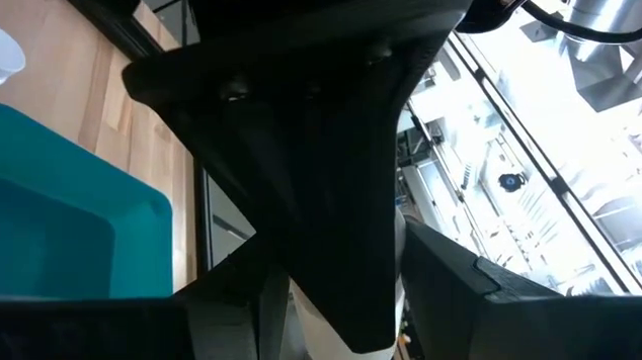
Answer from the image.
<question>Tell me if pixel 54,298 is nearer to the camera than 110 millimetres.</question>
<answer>No</answer>
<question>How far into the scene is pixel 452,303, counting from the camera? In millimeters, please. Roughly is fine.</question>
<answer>Approx. 68 millimetres</answer>
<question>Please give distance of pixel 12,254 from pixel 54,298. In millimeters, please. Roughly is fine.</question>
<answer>Approx. 49 millimetres</answer>
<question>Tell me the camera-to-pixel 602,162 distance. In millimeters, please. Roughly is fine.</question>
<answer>Approx. 2789 millimetres</answer>
